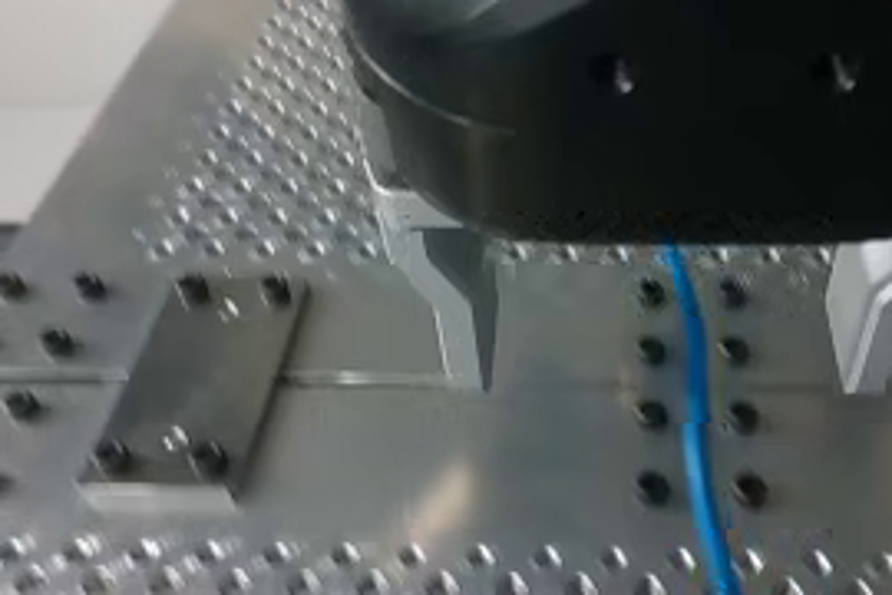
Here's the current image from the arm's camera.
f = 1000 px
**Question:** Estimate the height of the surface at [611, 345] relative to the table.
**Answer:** 0.0 cm

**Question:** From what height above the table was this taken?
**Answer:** 26.1 cm

